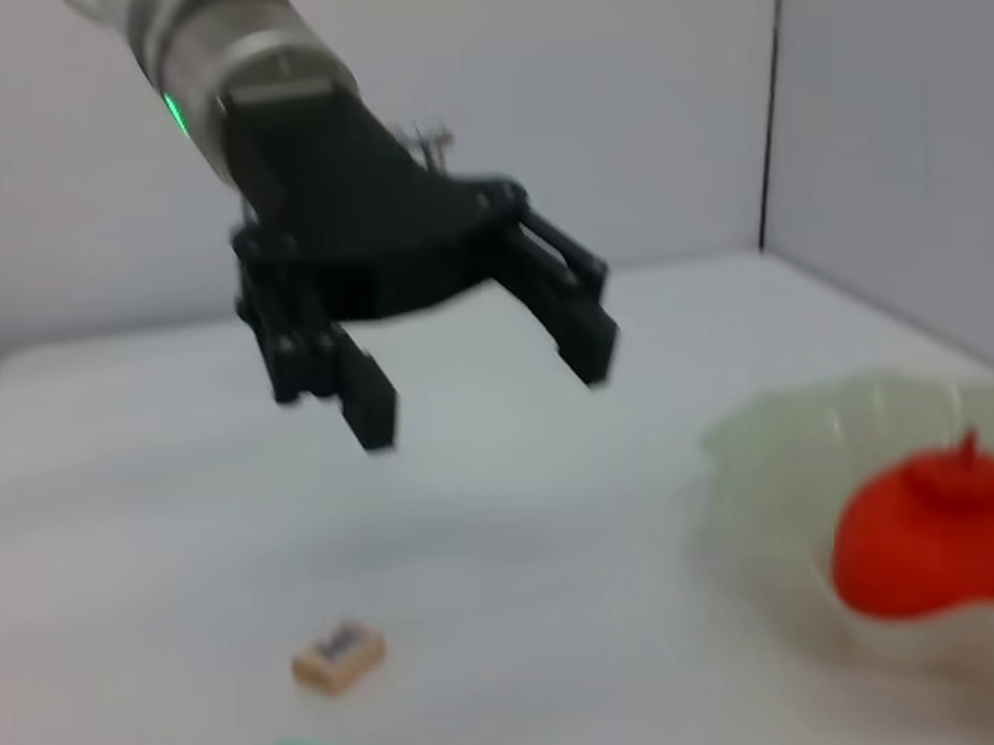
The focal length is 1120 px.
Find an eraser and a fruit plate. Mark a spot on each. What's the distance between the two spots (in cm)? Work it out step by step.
Eraser: at (329, 667), depth ≈ 43.7 cm
Fruit plate: at (792, 454), depth ≈ 52.9 cm
Offset across the image ≈ 21.9 cm
Depth offset = 52.9 − 43.7 = 9.2 cm
Total distance = √(offset across the image² + depth offset²) = √(21.9² + 9.2²) = 23.8 cm
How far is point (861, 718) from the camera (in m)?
0.42
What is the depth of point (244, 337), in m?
0.81
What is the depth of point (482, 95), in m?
0.84
